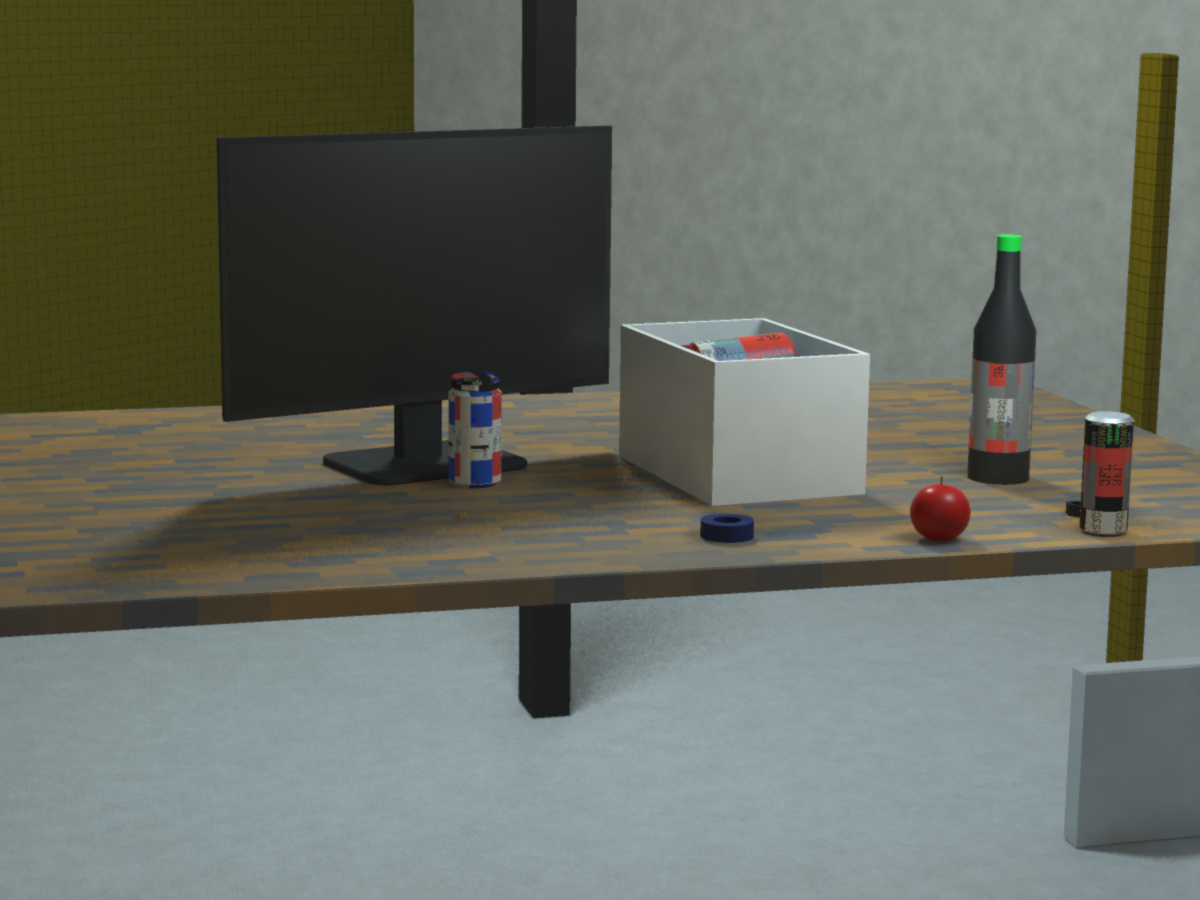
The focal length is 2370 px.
- Depth to the bottle @ <1002, 377>, please.
(1) 288cm
(2) 165cm
- 1
- Depth to the monitor @ <411, 276>, please.
(1) 133cm
(2) 291cm
- 2
- Depth to the can @ <1106, 474>, please.
(1) 137cm
(2) 262cm
(3) 504cm
- 2
- Depth to the point at <215, 510>, please.
(1) 185cm
(2) 400cm
(3) 272cm
- 3
